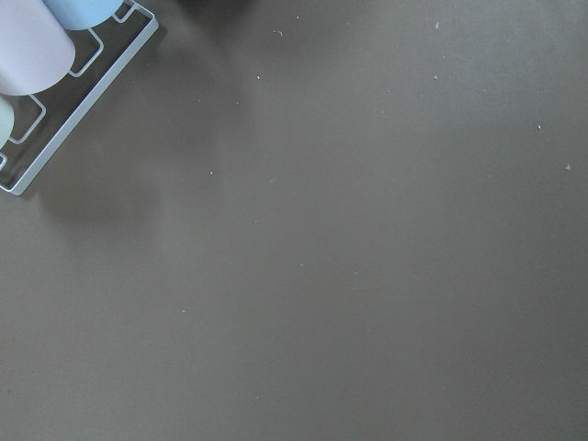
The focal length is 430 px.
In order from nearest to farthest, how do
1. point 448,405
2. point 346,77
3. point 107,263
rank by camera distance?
point 448,405 → point 107,263 → point 346,77

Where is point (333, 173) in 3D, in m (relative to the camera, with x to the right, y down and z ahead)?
(0.039, -0.049, 0.423)

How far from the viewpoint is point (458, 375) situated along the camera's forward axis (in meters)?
0.386

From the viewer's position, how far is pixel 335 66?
44.5 cm

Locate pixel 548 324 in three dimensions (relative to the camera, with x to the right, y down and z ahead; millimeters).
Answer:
(234, 94, 393)

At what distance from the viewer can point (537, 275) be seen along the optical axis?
0.402 m

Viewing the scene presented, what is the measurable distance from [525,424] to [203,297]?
311 mm

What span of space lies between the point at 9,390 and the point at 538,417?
1.570 feet

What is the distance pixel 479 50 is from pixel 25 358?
540mm

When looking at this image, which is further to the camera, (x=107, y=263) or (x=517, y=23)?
(x=517, y=23)

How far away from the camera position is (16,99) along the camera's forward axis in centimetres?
43.4

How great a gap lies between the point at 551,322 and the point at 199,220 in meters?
0.343

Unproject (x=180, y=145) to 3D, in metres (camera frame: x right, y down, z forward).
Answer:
(-0.115, -0.078, 0.430)

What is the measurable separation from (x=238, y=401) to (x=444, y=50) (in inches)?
15.93

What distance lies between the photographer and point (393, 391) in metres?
0.384

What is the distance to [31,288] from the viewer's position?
1.330 feet

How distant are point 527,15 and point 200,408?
516 mm

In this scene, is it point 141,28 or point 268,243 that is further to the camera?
point 141,28

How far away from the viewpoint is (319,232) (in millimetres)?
412

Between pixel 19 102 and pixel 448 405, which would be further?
pixel 19 102

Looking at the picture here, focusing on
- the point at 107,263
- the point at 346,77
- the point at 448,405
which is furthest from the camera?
the point at 346,77

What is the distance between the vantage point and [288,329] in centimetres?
39.6

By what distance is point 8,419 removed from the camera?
38.3 cm
